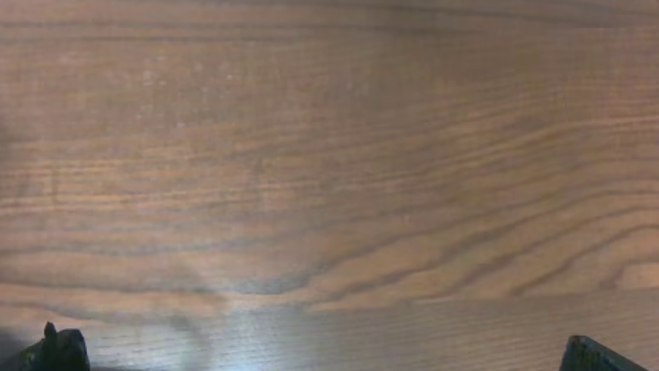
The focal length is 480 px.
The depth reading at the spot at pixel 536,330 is 0.335 m.
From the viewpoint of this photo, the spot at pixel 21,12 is 0.333 m away.
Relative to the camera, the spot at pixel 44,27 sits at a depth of 0.333 m.
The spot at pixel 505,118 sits 0.346 m from the camera.
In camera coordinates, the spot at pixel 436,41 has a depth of 0.347 m.
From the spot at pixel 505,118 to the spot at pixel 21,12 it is 0.351 m.
